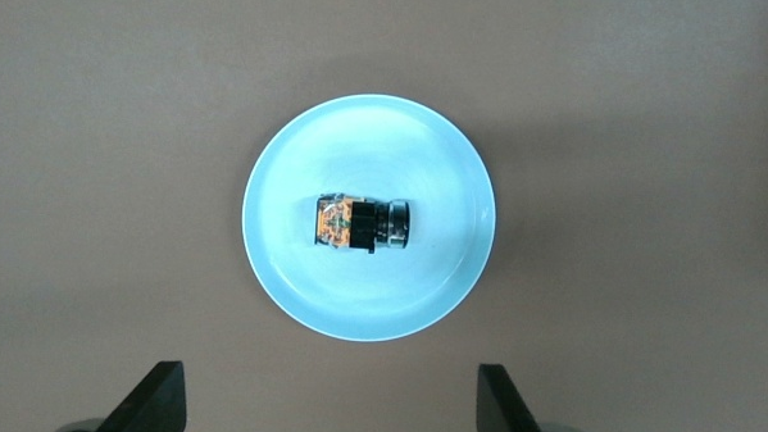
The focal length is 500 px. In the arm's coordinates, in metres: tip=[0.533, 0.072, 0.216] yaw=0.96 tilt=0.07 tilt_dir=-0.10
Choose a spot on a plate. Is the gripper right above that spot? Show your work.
Plate: at (441, 154)
Going straight down, the gripper lands at: (337, 249)
Offset right in the picture ≈ 0.078 m
Offset up in the picture ≈ 0.064 m
Picture right, in the arm's axes = (cos(yaw), sin(yaw)) = (cos(0.96), sin(0.96)) = (0.574, 0.819)
Picture up, in the arm's axes = (-sin(yaw), cos(yaw)) = (-0.819, 0.574)
Move = offset right × picture right + offset up × picture up = 0.078 × (0.574, 0.819) + 0.064 × (-0.819, 0.574) = (-0.008, 0.101) m
Target = tip + move = (0.533, 0.072) + (-0.008, 0.101) = (0.525, 0.173) m
Distance to move = √((-0.008)² + 0.101²) = 0.101 m
Lined up (within 0.02 m)? 0.101 ≥ 0.02, so no
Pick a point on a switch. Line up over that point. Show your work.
Switch: at (360, 223)
Going straight down, the gripper lands at: (337, 249)
Offset right in the picture ≈ 0.016 m
Offset up in the picture ≈ 0.019 m
Picture right, in the arm's axes = (cos(yaw), sin(yaw)) = (cos(0.96), sin(0.96)) = (0.574, 0.819)
Picture up, in the arm's axes = (-sin(yaw), cos(yaw)) = (-0.819, 0.574)
Move = offset right × picture right + offset up × picture up = 0.016 × (0.574, 0.819) + 0.019 × (-0.819, 0.574) = (-0.006, 0.024) m
Target = tip + move = (0.533, 0.072) + (-0.006, 0.024) = (0.527, 0.096) m
Distance to move = √((-0.006)² + 0.024²) = 0.025 m
Lined up before moving (within 0.02 m)? 0.025 ≥ 0.02, so no
